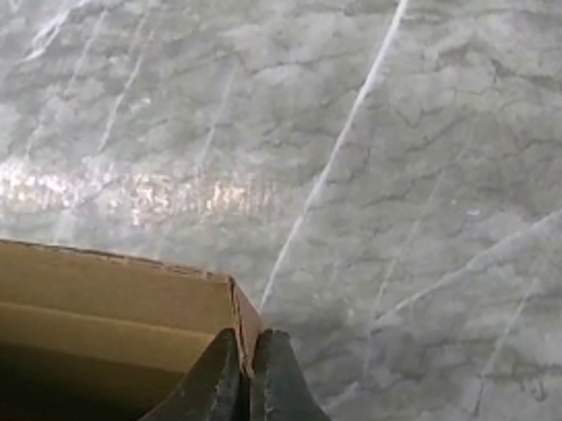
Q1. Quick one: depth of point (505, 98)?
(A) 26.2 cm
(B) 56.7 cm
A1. (A) 26.2 cm

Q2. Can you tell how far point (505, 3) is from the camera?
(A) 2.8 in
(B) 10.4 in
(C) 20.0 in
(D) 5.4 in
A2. (B) 10.4 in

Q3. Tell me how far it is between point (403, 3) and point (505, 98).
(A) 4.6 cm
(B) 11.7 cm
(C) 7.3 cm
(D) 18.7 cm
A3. (A) 4.6 cm

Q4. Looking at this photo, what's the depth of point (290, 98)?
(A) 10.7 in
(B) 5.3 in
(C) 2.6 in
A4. (A) 10.7 in

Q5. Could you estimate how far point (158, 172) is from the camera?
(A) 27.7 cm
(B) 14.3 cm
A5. (A) 27.7 cm

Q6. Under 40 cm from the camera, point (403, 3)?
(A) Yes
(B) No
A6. (A) Yes

